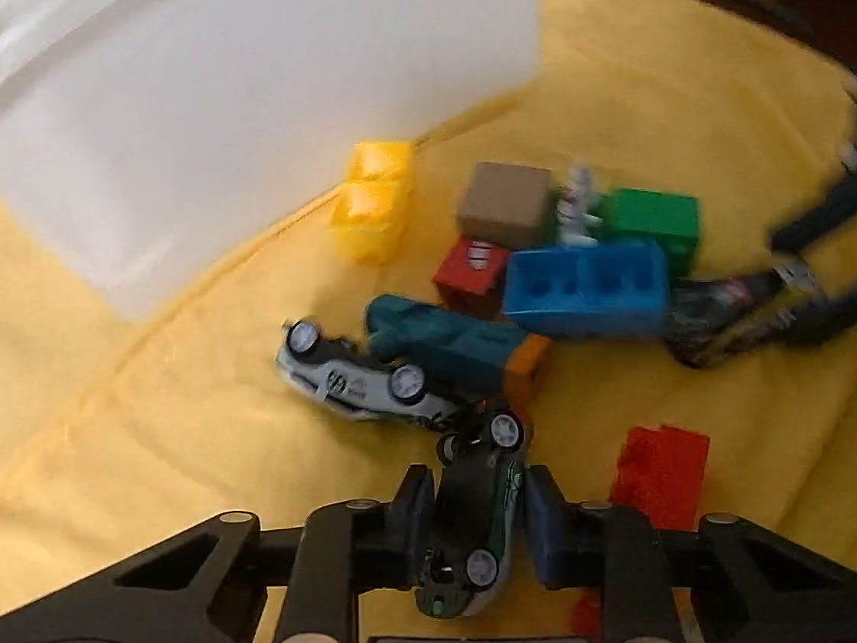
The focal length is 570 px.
Suppose the yellow brick seen at (373, 210) gets towed away from the green brick seen at (658, 223). Which side of the yellow brick seen at (373, 210) is at the back, right or left? Answer: right
Swinging the camera left or right would put the blue brick seen at (585, 292) closer to the centre of view. Which is it? Answer: right
Would the claim 'the white toy car seen at (355, 377) sits to the left of the brown block seen at (508, 204) from the camera's view' be a mistake? Answer: no
If my eyes are on the red brick seen at (662, 472) and I'm where the camera is, should I glance left or right to spot the brown block seen at (508, 204)? Answer: left
